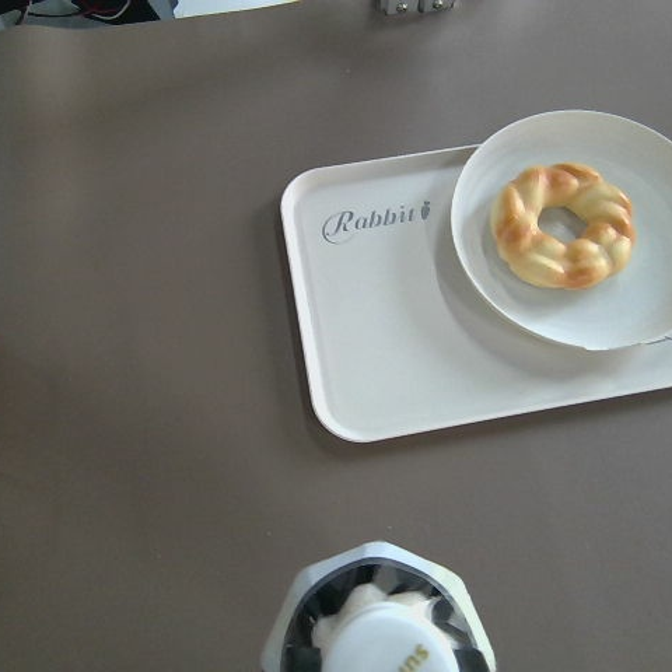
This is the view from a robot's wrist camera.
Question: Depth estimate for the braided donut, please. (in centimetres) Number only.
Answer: 45.4

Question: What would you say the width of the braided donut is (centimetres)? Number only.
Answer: 9.6

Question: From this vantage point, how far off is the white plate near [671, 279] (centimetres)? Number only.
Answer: 47.2

